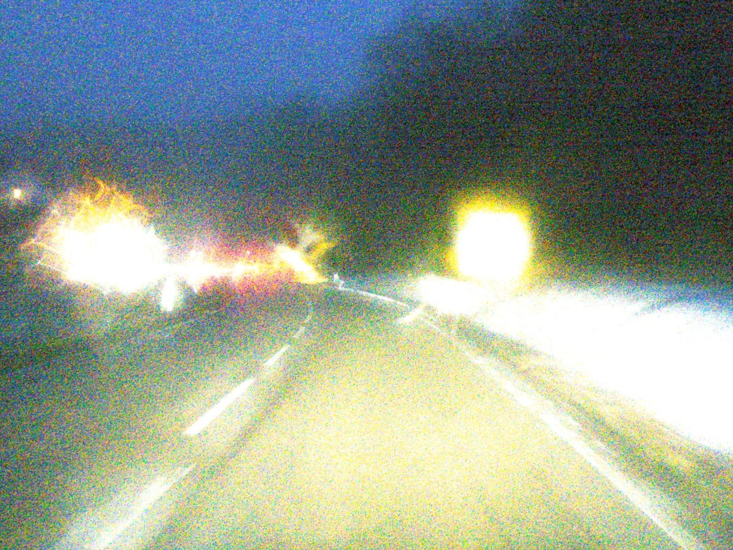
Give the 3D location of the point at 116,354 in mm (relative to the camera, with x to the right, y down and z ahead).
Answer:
(-4534, 1375, 15849)

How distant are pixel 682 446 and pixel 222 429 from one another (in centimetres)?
436

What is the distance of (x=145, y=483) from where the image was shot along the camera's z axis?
6255mm

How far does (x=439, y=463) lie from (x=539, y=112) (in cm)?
2190

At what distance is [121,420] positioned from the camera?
351 inches

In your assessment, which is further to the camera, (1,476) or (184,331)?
(184,331)

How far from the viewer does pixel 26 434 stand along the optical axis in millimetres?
8187

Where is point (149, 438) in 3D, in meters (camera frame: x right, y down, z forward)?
(-2.04, 1.46, 8.22)

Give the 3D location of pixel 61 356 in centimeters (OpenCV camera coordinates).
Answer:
(-536, 136, 1542)

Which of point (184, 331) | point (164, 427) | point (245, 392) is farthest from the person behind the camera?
point (184, 331)

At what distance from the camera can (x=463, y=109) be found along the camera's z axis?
2658cm

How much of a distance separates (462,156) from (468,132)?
723 mm

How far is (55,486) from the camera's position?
6335 mm

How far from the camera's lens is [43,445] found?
25.5 ft

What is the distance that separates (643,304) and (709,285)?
4.26ft

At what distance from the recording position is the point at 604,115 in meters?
25.2

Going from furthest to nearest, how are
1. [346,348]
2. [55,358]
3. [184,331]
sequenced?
[184,331] → [346,348] → [55,358]

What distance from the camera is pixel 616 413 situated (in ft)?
29.0

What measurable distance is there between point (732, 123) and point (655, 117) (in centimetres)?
735

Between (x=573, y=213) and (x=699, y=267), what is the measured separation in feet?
31.0

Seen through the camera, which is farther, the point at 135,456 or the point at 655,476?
the point at 135,456

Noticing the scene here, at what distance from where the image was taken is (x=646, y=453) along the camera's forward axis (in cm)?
683
